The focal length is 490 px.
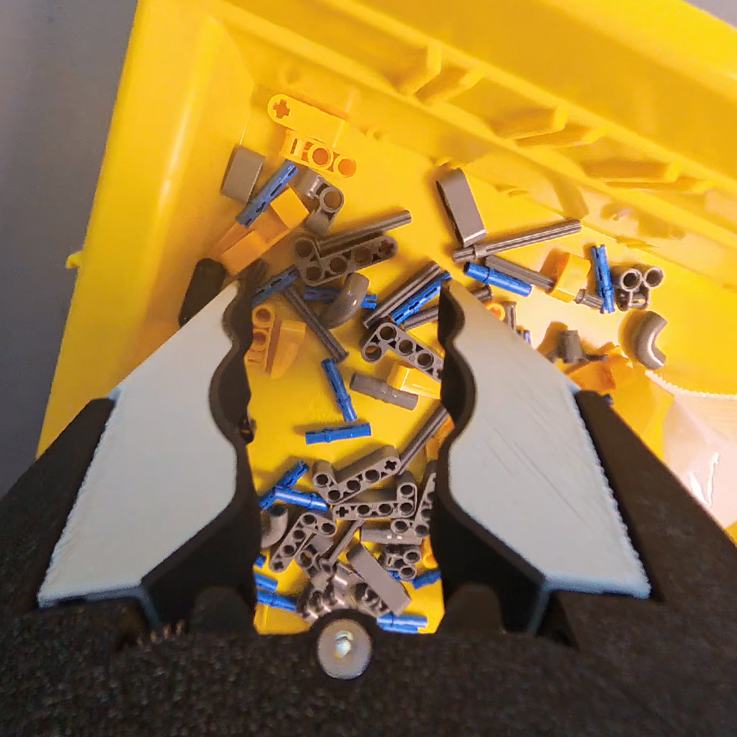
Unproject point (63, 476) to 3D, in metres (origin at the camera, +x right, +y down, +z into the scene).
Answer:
(-0.047, 0.016, 0.075)

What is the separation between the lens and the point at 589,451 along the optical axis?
0.273 feet

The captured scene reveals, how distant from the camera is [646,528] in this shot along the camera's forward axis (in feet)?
0.236

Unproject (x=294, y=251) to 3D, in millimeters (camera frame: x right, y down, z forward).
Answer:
(-23, -38, 149)

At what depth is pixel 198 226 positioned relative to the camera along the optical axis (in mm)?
130

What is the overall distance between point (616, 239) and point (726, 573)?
124mm

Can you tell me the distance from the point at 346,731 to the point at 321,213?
5.05 inches

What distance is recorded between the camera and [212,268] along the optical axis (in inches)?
5.70

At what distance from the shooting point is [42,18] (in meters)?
0.124

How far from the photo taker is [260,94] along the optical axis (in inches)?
5.20

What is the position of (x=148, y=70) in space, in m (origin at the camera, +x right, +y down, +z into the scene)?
(-0.043, -0.059, 0.090)

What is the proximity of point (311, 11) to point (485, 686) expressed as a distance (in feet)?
0.315

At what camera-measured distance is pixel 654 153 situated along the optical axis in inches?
3.27

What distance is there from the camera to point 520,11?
0.058 meters

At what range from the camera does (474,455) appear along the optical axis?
82 millimetres
